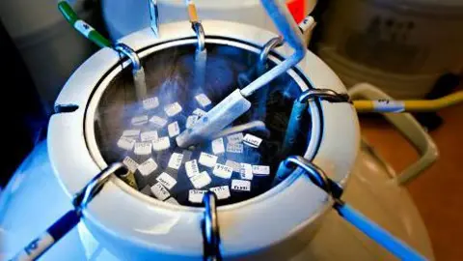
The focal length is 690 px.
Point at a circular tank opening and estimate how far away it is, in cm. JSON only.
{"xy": [180, 110], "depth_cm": 41.0}
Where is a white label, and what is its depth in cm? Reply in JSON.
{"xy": [389, 105], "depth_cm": 39.1}
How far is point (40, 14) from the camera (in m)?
0.51
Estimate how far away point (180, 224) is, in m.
0.31
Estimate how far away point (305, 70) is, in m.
0.38
